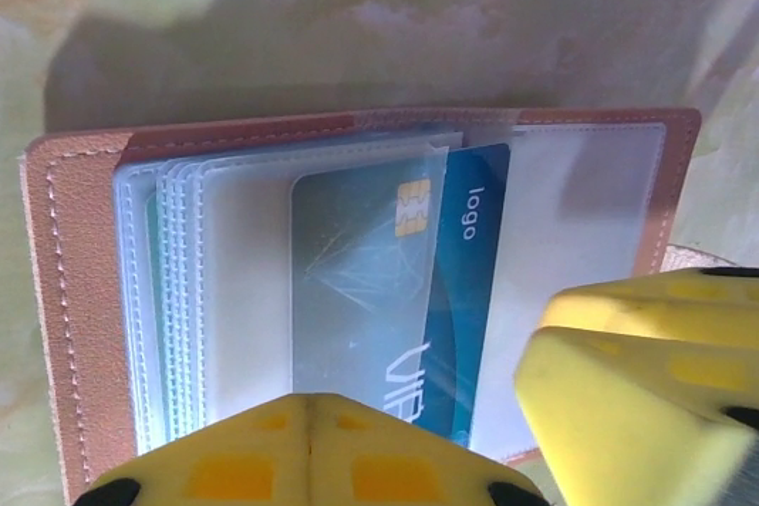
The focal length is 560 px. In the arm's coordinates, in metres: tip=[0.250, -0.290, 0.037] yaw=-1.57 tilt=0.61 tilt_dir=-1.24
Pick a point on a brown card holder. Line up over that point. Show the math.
Brown card holder: pixel (77, 300)
Spot straight below the gripper: (282, 362)
Offset right in the picture ≈ -0.032 m
Offset up in the picture ≈ 0.017 m
Picture right, in the arm's axes = (cos(yaw), sin(yaw)) = (cos(-1.57), sin(-1.57)) = (0.001, -1.000)
Picture up, in the arm's axes = (-sin(yaw), cos(yaw)) = (1.000, 0.001)
Move = offset right × picture right + offset up × picture up = -0.032 × (0.001, -1.000) + 0.017 × (1.000, 0.001) = (0.017, 0.032) m
New position = tip + move = (0.250, -0.290) + (0.017, 0.032) = (0.267, -0.258) m
Length of the move = √(0.017² + 0.032²) = 0.036 m
Lined up before the move (within 0.02 m)? 0.036 ≥ 0.02, so no
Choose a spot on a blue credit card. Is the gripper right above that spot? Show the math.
Blue credit card: pixel (397, 284)
Spot straight below the gripper: (282, 362)
Offset right in the picture ≈ 0.026 m
Offset up in the picture ≈ 0.009 m
Picture right, in the arm's axes = (cos(yaw), sin(yaw)) = (cos(-1.57), sin(-1.57)) = (0.001, -1.000)
Picture up, in the arm's axes = (-sin(yaw), cos(yaw)) = (1.000, 0.001)
Move = offset right × picture right + offset up × picture up = 0.026 × (0.001, -1.000) + 0.009 × (1.000, 0.001) = (0.009, -0.026) m
New position = tip + move = (0.250, -0.290) + (0.009, -0.026) = (0.259, -0.316) m
Length of the move = √(0.009² + (-0.026)²) = 0.028 m
Lined up (within 0.02 m)? 0.028 ≥ 0.02, so no
